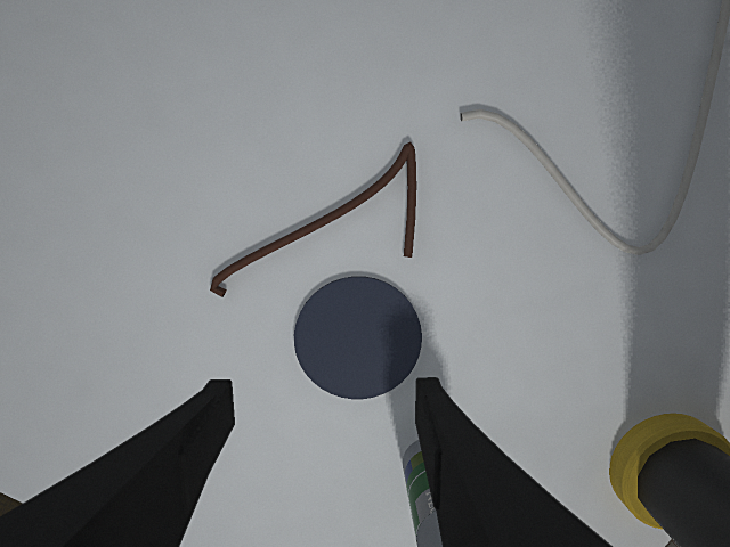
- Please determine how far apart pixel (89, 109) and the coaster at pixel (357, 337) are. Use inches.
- My estimate is 9.3 in.
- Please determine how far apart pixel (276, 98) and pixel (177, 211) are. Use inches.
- My estimate is 4.0 in.
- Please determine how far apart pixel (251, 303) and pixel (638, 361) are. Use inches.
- My estimate is 11.5 in.
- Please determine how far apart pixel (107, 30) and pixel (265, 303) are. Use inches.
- My estimate is 8.0 in.
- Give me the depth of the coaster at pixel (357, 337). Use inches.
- 12.6 in, roughly.
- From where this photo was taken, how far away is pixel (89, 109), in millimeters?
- I'd estimate 289 mm.
